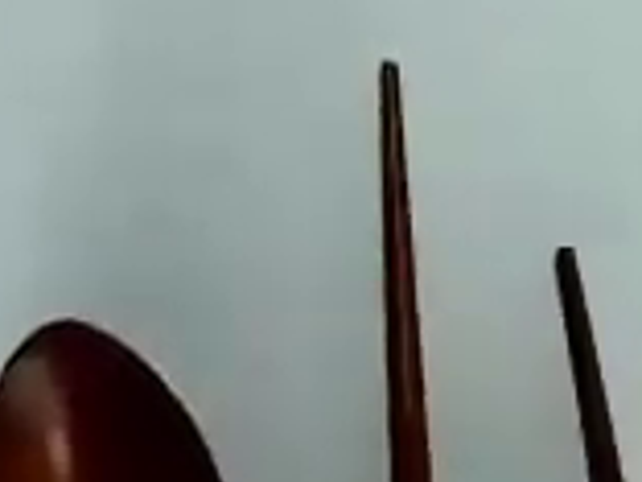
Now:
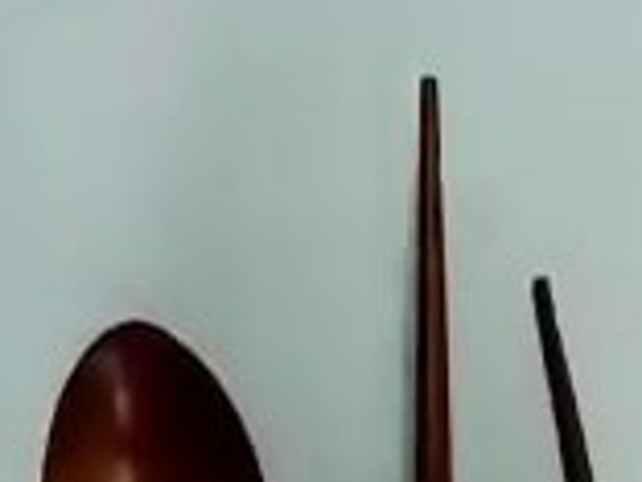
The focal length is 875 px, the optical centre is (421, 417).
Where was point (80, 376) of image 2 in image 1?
[8, 382]
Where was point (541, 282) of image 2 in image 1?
[565, 252]
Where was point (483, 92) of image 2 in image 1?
[487, 2]
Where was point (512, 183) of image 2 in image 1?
[524, 112]
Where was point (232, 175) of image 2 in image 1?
[184, 108]
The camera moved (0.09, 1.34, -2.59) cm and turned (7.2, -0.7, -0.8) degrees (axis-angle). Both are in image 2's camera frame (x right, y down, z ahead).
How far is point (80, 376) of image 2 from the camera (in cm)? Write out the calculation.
Same point in image 1: (8, 382)
Lens distortion: too large to triangulate
Estimated depth ≈ 13.5 cm
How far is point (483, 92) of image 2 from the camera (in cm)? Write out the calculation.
Same point in image 1: (487, 2)
Lens distortion: too large to triangulate
Estimated depth ≈ 16.1 cm
